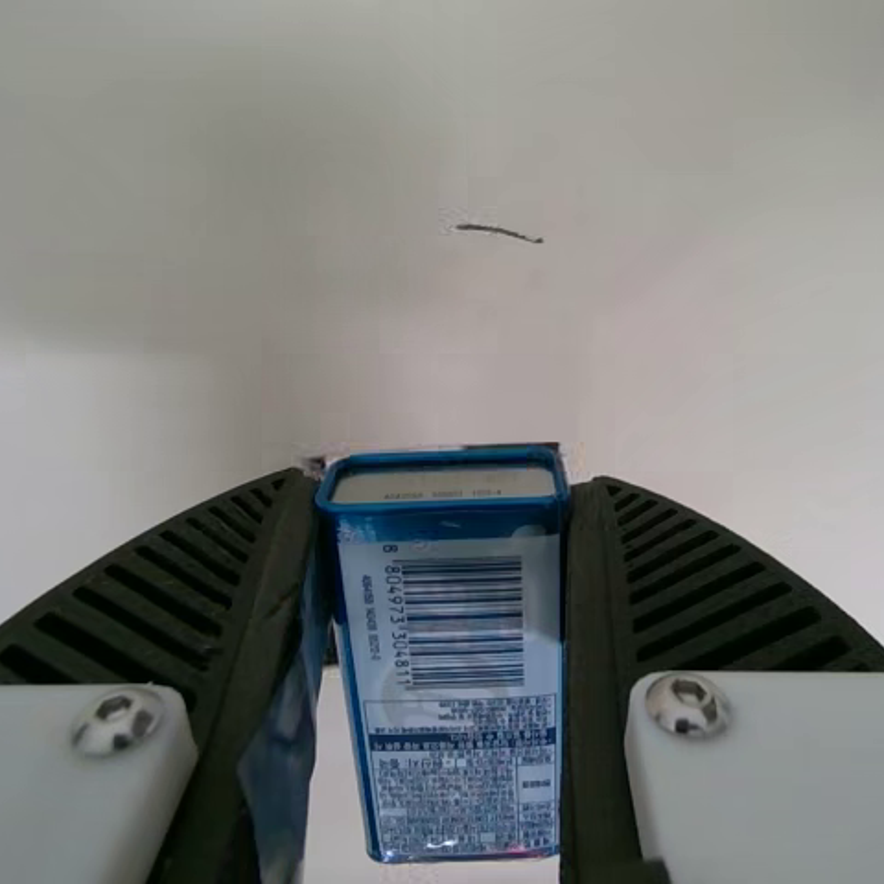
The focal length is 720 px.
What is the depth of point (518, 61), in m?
0.169
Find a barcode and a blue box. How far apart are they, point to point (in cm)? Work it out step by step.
Barcode: pixel (463, 603), depth: about 11.6 cm
Blue box: pixel (446, 538), depth: about 11.3 cm
Offset across the image: about 1.1 cm
Depth offset = 11.6 - 11.3 = 0.3 cm
Total distance = sqrt(offset across the image^2 + depth offset^2) = sqrt(1.1^2 + 0.3^2) = 1.1 cm
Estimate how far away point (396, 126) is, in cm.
16.4
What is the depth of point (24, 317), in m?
0.150
